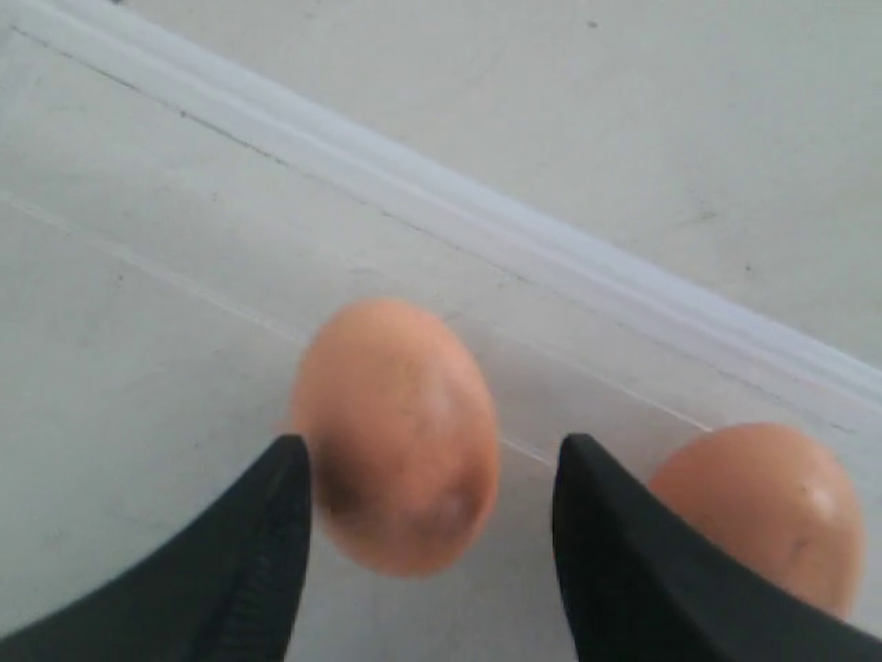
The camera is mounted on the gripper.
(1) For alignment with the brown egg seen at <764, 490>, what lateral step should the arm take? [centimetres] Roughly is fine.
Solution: right: 6
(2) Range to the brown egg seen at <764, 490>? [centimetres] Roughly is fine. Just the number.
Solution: 13
